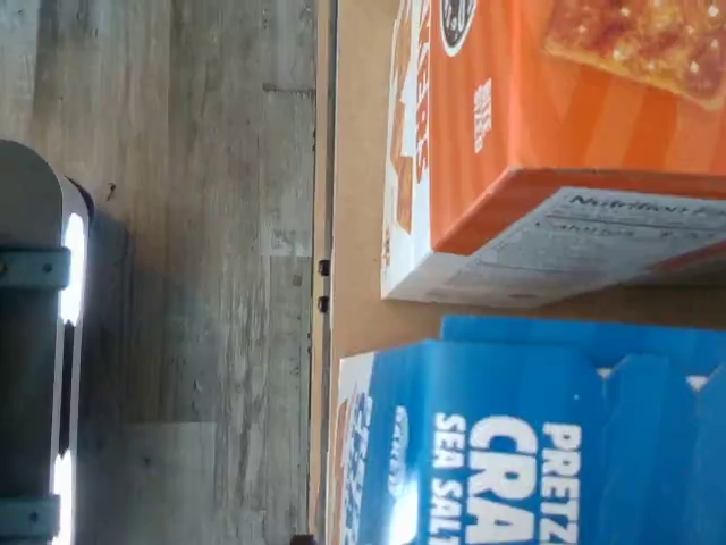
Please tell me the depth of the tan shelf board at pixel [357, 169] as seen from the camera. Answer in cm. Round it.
33 cm
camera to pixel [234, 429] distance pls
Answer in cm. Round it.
100 cm
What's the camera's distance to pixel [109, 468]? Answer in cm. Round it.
98 cm
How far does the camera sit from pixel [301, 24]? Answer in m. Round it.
1.09 m
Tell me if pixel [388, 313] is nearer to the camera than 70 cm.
yes
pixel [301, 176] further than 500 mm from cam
yes
